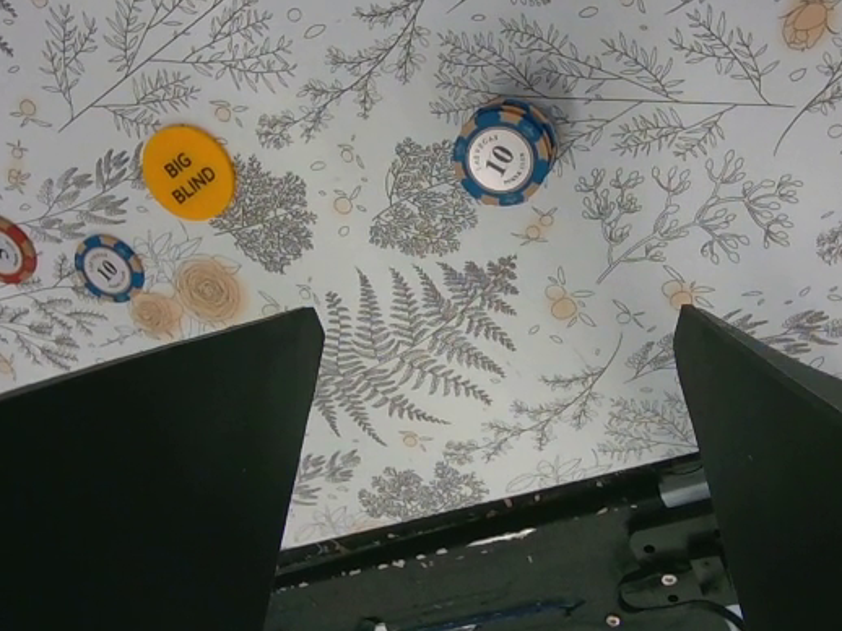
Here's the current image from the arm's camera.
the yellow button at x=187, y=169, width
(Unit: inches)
Maybe 1.9in.

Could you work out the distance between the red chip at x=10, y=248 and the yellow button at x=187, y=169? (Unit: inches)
Best guess: 5.0in.

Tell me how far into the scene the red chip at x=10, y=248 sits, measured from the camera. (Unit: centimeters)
35.4cm or so.

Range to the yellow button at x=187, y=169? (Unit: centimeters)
32.2cm.

